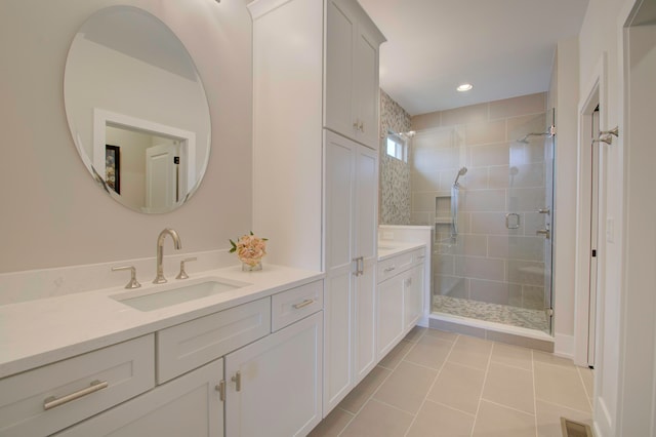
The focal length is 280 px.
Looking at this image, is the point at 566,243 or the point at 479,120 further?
the point at 479,120

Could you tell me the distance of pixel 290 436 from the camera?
1.26 m

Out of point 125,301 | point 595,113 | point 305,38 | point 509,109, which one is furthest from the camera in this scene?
point 509,109

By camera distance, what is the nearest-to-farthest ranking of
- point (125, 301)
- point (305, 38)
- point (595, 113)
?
point (125, 301)
point (305, 38)
point (595, 113)

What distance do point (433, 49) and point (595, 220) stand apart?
1.93 m

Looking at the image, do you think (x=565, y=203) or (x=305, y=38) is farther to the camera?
(x=565, y=203)

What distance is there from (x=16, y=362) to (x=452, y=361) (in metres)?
2.56

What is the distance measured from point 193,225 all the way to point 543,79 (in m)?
3.79

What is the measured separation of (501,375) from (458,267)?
1.67 m

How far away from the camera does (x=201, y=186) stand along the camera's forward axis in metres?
1.51

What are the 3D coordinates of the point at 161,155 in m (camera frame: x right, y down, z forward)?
(-0.82, -0.31, 1.37)

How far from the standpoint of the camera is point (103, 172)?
1159 mm

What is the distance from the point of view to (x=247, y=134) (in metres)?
1.73

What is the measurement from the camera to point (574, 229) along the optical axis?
2.34m

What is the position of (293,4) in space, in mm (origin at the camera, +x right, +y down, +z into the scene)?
(-192, -1194, 1554)

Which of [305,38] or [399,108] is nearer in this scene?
[305,38]

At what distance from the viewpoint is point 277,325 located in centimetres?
120

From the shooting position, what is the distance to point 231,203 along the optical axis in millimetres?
1647

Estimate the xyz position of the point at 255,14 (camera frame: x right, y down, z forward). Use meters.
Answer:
(-0.45, -1.25, 1.71)

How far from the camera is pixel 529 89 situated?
10.8 ft

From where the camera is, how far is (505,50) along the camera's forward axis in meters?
2.53

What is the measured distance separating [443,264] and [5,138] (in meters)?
3.56

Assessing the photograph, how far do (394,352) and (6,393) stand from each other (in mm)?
2411
